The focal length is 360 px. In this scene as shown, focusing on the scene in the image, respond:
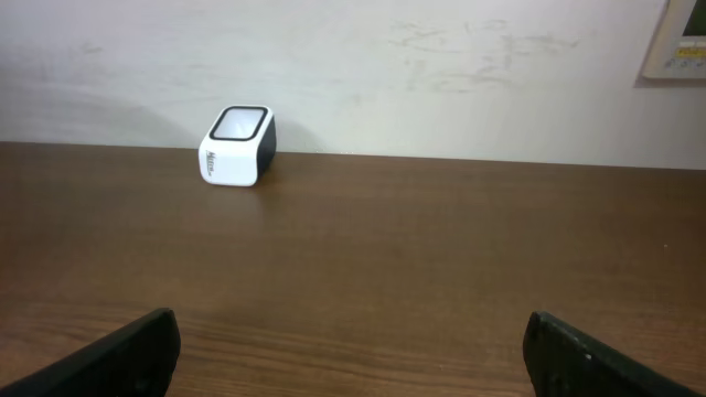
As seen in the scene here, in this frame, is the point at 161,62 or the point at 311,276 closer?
the point at 311,276

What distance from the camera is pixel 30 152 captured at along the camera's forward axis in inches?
26.36

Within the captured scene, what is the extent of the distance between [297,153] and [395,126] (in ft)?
0.591

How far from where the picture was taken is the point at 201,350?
0.285 m

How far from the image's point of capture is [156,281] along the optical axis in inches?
14.01

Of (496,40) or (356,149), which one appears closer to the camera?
(496,40)

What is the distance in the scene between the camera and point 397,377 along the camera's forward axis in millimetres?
263

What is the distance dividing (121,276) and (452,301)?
33.0 cm

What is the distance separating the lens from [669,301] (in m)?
0.326

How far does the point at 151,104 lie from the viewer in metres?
0.641

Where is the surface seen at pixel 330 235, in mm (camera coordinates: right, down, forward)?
(-23, 45, 423)

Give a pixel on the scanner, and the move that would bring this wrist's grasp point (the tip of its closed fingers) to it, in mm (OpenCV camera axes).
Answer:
[238, 143], offset (-159, -111, 419)

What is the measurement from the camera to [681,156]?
1.865 feet

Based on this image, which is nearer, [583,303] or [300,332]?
[300,332]

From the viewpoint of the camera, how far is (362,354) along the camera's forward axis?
0.280m

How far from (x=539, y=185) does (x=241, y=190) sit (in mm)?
441

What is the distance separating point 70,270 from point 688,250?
26.30 inches

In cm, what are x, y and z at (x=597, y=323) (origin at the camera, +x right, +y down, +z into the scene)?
(21.3, 10.9, 30.4)
